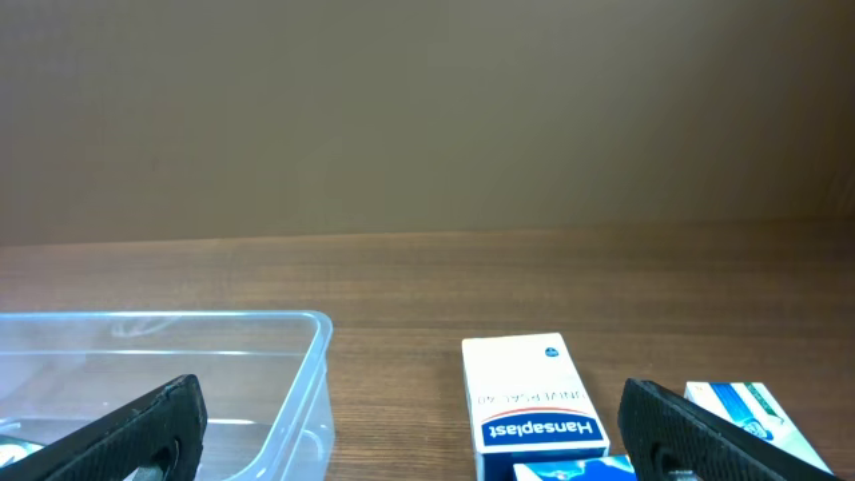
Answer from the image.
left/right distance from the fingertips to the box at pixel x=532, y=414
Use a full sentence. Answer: To line the gripper up with the box at pixel x=532, y=414, it needs to move 0.070 m right.
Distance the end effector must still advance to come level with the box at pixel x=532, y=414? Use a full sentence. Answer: The forward distance from the fingertips along the approach axis to the box at pixel x=532, y=414 is 0.136 m.
